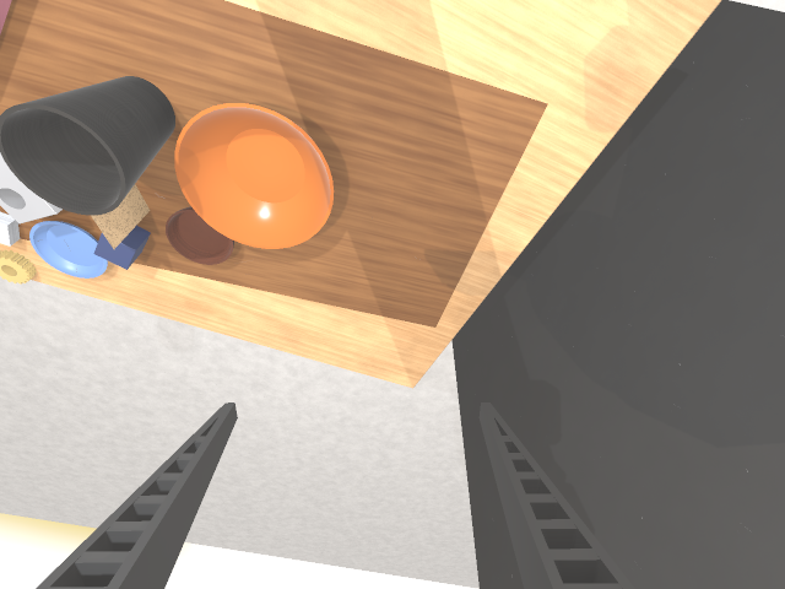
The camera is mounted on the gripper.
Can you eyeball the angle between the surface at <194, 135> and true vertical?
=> about 29°
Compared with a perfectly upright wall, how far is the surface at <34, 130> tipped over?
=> about 6°
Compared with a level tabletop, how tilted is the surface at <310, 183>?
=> about 37°
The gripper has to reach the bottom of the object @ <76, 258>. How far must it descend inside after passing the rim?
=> about 0.9 centimeters
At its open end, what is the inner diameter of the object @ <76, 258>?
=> about 6.8 centimeters
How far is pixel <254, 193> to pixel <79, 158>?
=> about 13.6 centimeters
